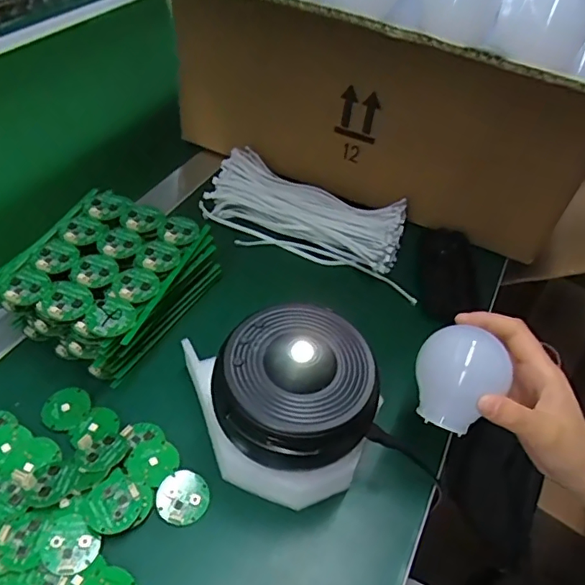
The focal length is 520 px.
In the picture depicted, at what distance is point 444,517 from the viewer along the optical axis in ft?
2.226

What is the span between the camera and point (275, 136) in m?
0.541

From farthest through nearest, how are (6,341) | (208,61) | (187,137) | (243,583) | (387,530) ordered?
(187,137) → (208,61) → (6,341) → (387,530) → (243,583)

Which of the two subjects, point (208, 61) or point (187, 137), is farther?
point (187, 137)

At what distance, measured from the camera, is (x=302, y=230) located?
515 mm

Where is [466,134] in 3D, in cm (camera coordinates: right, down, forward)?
(14.3, -12.9, 42.5)

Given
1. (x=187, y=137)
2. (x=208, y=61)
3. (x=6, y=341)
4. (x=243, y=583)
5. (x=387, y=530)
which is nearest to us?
(x=243, y=583)

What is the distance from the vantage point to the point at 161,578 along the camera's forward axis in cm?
32.5

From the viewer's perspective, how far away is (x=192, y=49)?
1.641 feet

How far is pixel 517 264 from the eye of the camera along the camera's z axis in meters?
0.546

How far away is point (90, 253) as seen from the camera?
1.379 feet

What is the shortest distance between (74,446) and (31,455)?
0.091 feet

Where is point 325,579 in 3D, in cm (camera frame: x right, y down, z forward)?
(2.2, 18.5, 33.4)

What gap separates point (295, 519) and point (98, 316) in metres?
0.200

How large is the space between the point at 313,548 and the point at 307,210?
30.6 cm

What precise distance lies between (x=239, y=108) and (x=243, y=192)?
0.084m

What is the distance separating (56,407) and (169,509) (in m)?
0.119

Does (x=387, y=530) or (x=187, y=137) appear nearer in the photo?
(x=387, y=530)

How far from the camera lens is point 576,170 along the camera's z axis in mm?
456

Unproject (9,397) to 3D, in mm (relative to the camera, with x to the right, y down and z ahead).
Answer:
(-216, 80, 395)

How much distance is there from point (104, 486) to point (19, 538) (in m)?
0.055

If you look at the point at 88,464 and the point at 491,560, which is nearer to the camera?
the point at 88,464

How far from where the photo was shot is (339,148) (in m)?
0.536
